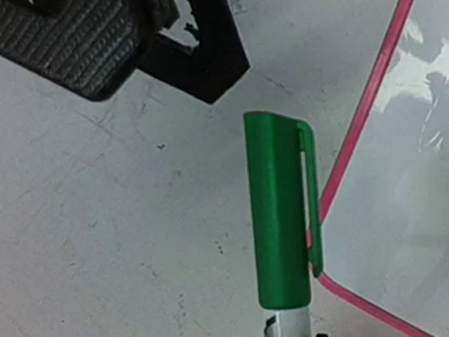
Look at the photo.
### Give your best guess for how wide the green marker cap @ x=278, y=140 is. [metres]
0.015 m.

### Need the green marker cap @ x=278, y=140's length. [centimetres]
4.0 cm.

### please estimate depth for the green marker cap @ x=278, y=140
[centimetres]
10.0 cm.

